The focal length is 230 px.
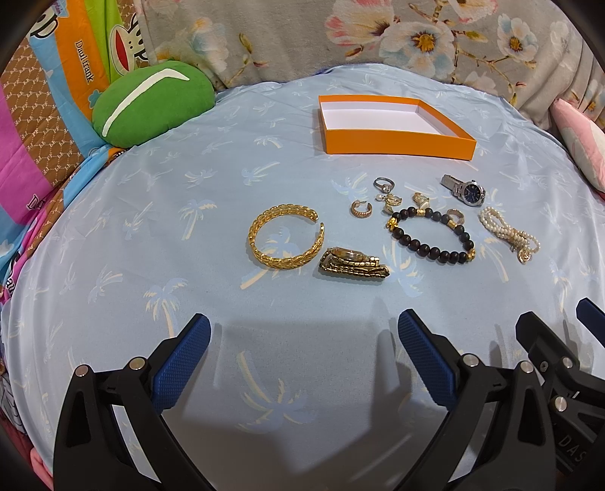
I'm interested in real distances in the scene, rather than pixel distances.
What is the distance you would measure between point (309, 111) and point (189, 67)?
1.446ft

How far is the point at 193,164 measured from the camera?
0.28m

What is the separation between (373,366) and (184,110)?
0.63 m

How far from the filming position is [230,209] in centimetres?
20.5

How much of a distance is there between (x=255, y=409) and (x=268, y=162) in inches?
9.55

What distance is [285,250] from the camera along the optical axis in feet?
0.55

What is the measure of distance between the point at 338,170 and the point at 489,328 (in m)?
0.20

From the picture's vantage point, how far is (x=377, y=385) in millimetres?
99

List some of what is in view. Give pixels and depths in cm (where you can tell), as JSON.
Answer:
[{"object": "shallow orange box", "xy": [397, 144], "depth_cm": 24.0}, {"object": "pale blue palm-print sheet", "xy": [151, 227], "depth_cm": 20.2}, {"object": "woven gold bangle", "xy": [286, 242]}, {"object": "gold link watch", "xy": [354, 263], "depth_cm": 14.3}, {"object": "dark bead bracelet", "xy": [431, 236]}]

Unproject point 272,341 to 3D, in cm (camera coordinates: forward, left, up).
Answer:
(12.2, 1.7, -5.4)

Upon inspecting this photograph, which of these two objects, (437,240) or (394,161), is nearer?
(437,240)

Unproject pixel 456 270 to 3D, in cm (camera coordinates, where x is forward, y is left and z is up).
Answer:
(13.8, -10.9, -1.8)

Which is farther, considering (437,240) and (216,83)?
(216,83)

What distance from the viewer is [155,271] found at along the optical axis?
0.16 m

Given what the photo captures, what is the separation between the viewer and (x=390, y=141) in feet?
0.79

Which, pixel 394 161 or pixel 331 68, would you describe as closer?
pixel 394 161

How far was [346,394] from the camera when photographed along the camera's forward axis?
98 mm

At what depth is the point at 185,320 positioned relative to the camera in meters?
0.13
